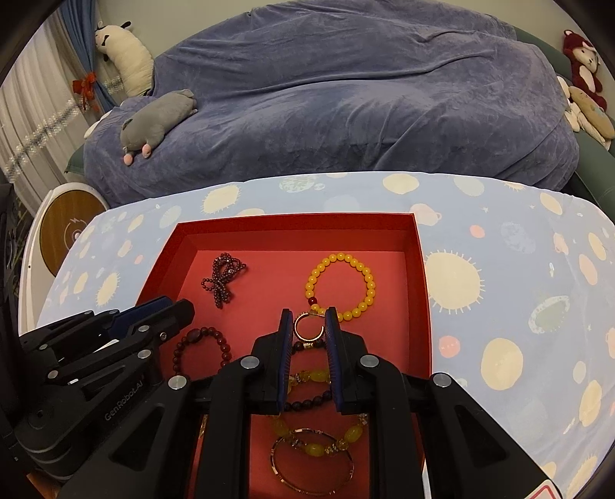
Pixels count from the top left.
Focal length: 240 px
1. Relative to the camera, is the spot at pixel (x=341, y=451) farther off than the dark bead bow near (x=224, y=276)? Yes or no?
no
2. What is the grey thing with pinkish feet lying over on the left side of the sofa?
A plush toy
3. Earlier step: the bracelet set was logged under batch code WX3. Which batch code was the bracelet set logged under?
WX3
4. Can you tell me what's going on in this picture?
A black robotic gripper hovers over a red tray of bracelets on a spotted tablecloth, with a covered sofa and plush toys behind.
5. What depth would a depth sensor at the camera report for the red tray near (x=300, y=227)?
21.4 centimeters
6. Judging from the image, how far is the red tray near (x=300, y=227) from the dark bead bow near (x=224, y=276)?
9.1 centimeters
